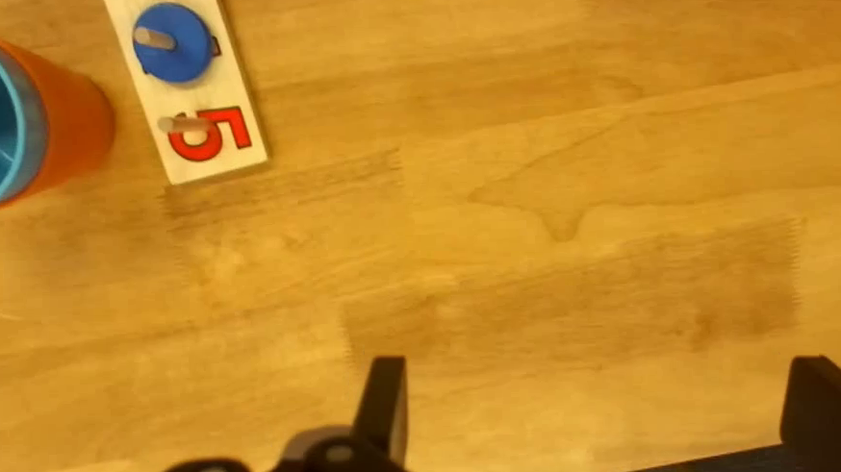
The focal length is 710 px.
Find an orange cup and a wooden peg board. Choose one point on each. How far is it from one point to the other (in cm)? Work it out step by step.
Orange cup: at (77, 113), depth: about 33.6 cm
Wooden peg board: at (184, 94), depth: about 36.6 cm
Offset in the image plane: about 4.2 cm
Depth offset = 36.6 - 33.6 = 3.0 cm
Straight-line distance = sqrt(offset in the image plane^2 + depth offset^2) = sqrt(4.2^2 + 3.0^2) = 5.2 cm
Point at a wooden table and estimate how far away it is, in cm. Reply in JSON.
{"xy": [578, 290], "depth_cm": 41.5}
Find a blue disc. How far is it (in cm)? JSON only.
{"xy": [189, 49], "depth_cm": 35.2}
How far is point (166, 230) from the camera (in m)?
0.395
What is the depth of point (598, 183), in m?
0.401
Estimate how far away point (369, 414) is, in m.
0.129
